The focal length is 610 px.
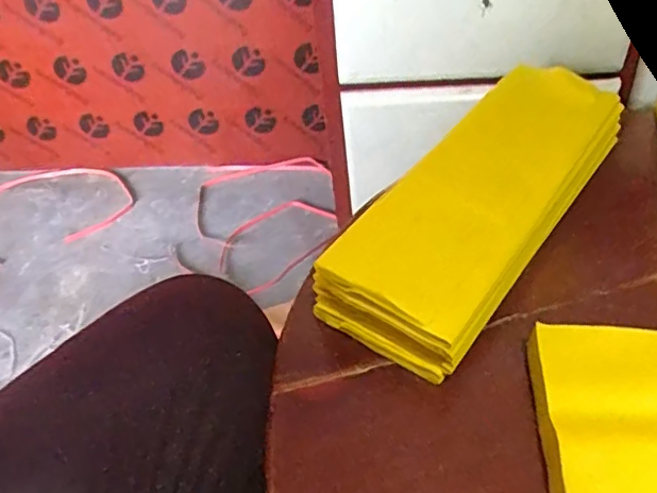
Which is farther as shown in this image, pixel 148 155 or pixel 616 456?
pixel 148 155

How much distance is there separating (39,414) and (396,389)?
0.24 metres

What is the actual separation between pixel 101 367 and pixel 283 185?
1.05m

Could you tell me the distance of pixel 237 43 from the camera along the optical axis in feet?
4.47

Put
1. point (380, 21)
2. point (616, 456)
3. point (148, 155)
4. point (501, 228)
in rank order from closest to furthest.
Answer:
point (616, 456)
point (501, 228)
point (380, 21)
point (148, 155)

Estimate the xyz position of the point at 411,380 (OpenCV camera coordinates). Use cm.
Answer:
(6.1, 9.9, 44.5)

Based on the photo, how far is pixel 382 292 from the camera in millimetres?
441

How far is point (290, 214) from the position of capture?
1363mm

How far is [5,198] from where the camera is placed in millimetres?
1523

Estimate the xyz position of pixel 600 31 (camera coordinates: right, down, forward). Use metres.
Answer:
(0.313, -0.248, 0.698)

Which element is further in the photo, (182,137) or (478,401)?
(182,137)

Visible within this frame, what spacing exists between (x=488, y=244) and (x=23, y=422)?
348 millimetres

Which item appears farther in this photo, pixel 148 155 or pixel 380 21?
pixel 148 155

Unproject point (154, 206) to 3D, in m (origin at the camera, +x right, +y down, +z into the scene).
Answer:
(-0.409, -0.094, 1.427)

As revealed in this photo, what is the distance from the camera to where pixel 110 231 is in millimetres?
1373

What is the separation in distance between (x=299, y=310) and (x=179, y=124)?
106.8 cm

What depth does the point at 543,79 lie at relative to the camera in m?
0.61

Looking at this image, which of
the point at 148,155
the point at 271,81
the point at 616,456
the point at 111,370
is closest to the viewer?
the point at 616,456

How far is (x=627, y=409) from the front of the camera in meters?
0.38

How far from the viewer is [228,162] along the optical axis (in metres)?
1.52

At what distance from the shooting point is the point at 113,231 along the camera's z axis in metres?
1.39

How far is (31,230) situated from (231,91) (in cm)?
57.5

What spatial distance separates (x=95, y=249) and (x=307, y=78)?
59.2 centimetres
